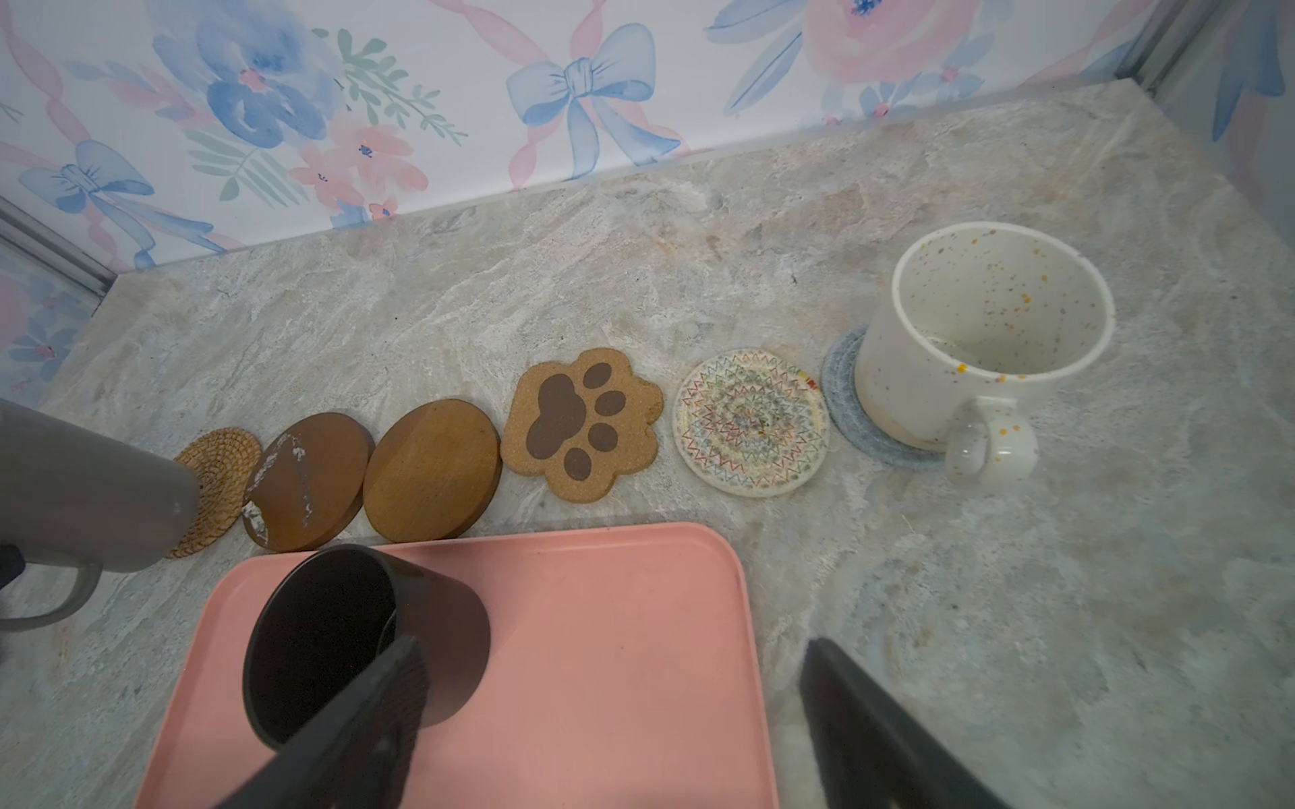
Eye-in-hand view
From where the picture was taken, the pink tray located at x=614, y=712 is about 26 centimeters away.
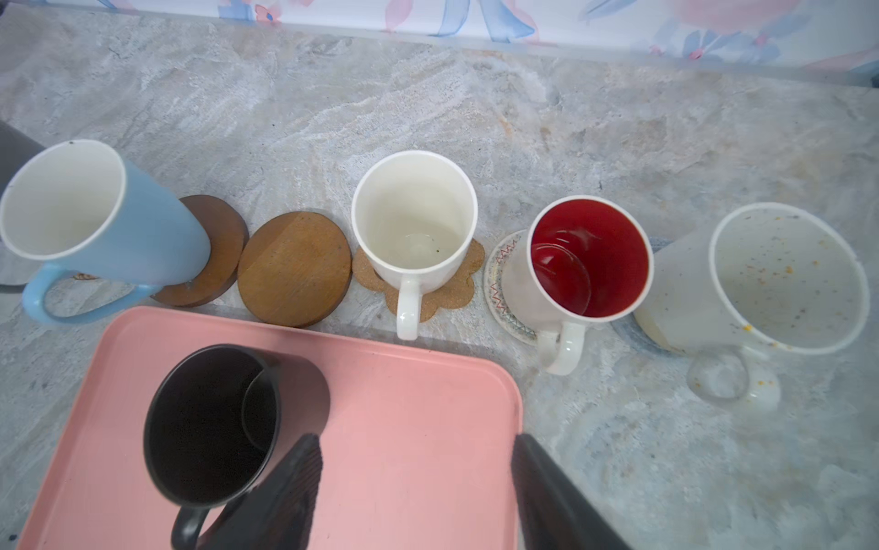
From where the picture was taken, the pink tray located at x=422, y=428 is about 26 centimeters away.
